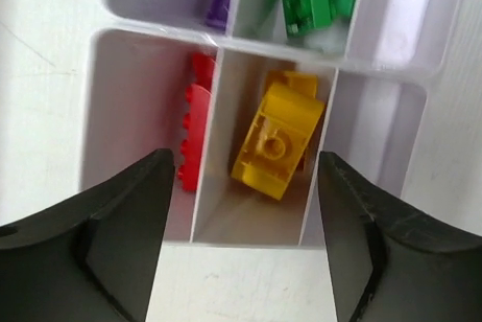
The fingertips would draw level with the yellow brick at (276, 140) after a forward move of 2.0 inches.
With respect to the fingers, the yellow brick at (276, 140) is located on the right.
